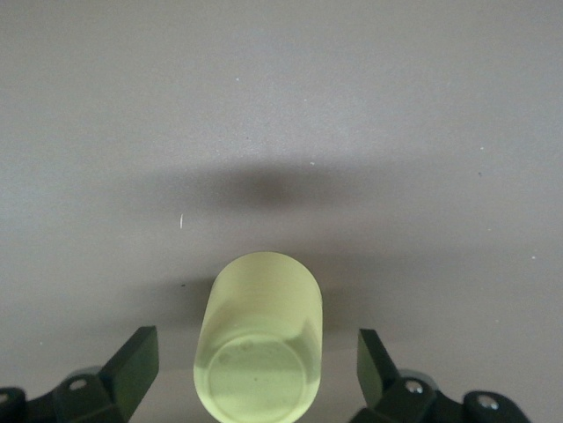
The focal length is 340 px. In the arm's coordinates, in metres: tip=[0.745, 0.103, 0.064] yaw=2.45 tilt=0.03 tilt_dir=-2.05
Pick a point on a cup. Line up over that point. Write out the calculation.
Cup: at (259, 335)
Going straight down, the gripper lands at: (261, 336)
Error right in the image ≈ 0.000 m
Error up in the image ≈ 0.009 m
Image right, in the arm's axes = (cos(yaw), sin(yaw)) = (cos(2.45), sin(2.45)) = (-0.770, 0.638)
Image up, in the arm's axes = (-sin(yaw), cos(yaw)) = (-0.638, -0.770)
Move = error right · image right + error up · image up = 0.000 · (-0.770, 0.638) + 0.009 · (-0.638, -0.770) = (-0.006, -0.007) m
Target = tip + move = (0.745, 0.103) + (-0.006, -0.007) = (0.739, 0.096) m
Distance to move = √((-0.006)² + (-0.007)²) = 0.009 m
Lined up to begin with (within 0.02 m)? 0.009 < 0.02, so yes
